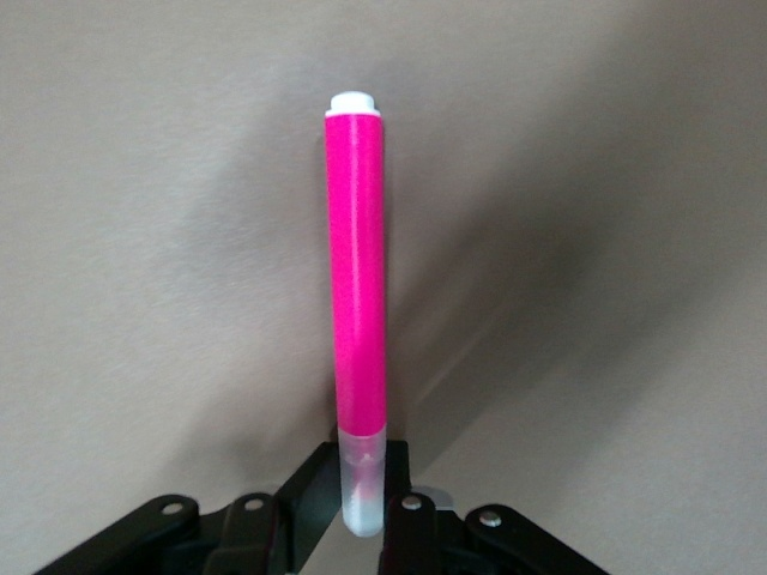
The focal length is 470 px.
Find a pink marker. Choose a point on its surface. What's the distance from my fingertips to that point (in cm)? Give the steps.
Where the fingertips would meet: at (358, 468), depth ≈ 16.4 cm
Pink marker: at (352, 119), depth ≈ 11.3 cm
Ahead = object depth - fingertip depth = 11.3 - 16.4 = -5.1 cm
Right of the fingertips ≈ 0.2 cm
Down from the fingertips ≈ -10.5 cm
Total distance = √(ahead² + right² + down²) = √((-5.1)² + 0.2² + (-10.5)²) = 11.7 cm
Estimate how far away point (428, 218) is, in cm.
14.4
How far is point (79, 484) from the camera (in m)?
0.153
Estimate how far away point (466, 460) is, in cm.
16.4
